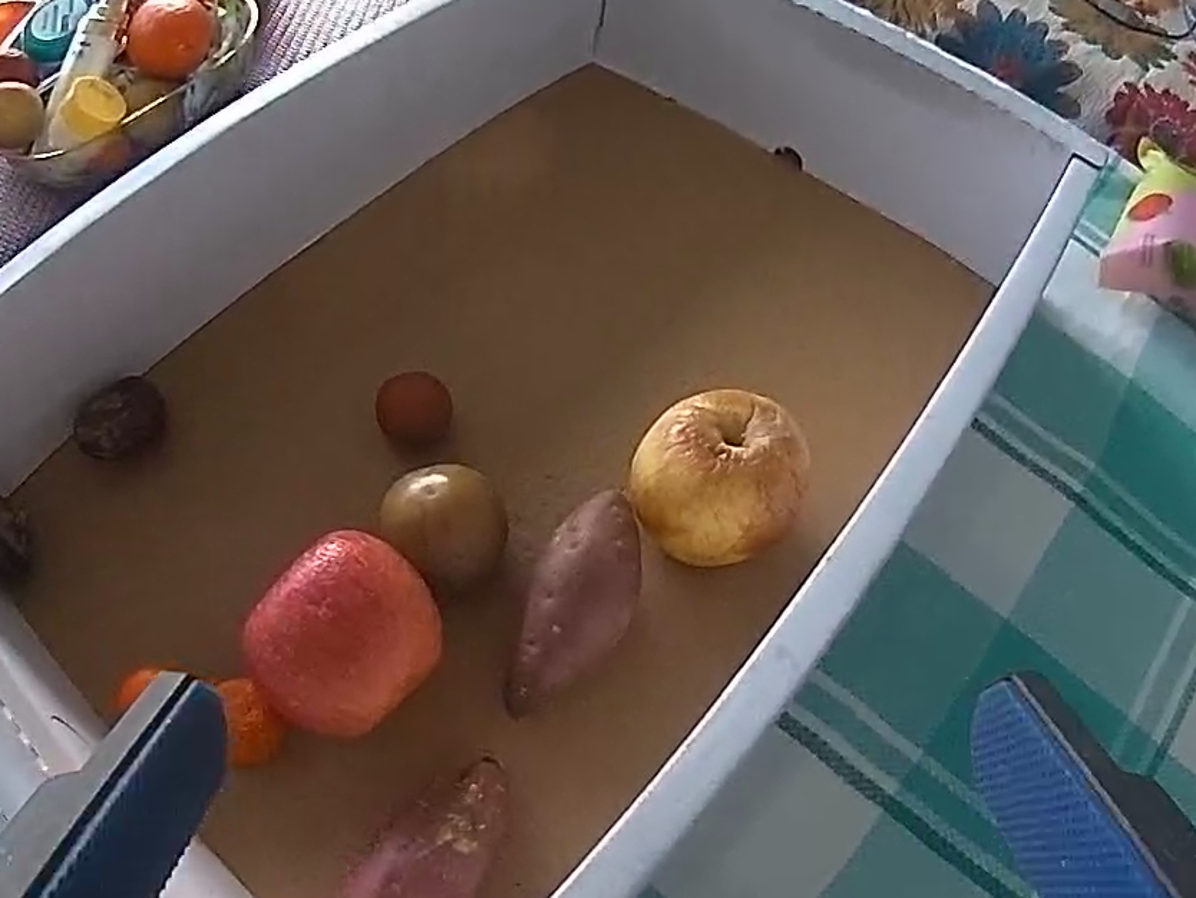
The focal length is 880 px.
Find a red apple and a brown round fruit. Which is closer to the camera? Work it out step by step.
Red apple: pixel (342, 633), depth ≈ 25.7 cm
Brown round fruit: pixel (446, 525), depth ≈ 30.0 cm
Comparison: 25.7 < 30.0
Closer to the camera: red apple
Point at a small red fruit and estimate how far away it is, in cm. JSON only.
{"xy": [413, 408], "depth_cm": 34.4}
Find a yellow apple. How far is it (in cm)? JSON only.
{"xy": [719, 475], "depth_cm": 30.2}
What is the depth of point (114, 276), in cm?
32.0
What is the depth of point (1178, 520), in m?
0.367
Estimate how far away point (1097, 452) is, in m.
0.385
